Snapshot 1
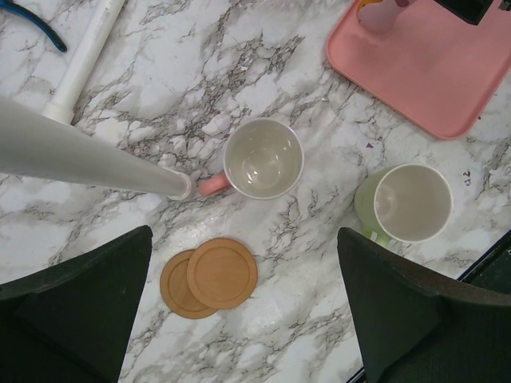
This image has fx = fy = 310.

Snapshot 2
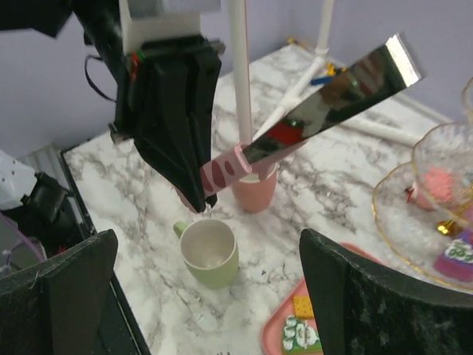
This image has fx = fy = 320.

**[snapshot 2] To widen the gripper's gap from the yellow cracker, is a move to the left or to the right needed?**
left

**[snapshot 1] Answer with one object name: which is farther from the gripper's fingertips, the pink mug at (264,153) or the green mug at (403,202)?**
green mug

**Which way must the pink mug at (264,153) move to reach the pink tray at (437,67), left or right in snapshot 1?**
right

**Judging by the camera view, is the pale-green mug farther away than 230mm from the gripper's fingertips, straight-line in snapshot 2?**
yes

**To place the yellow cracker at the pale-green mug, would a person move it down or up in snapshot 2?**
up

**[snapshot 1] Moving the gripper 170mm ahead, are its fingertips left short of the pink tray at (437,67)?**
yes

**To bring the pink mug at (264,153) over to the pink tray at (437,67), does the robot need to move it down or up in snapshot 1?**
up

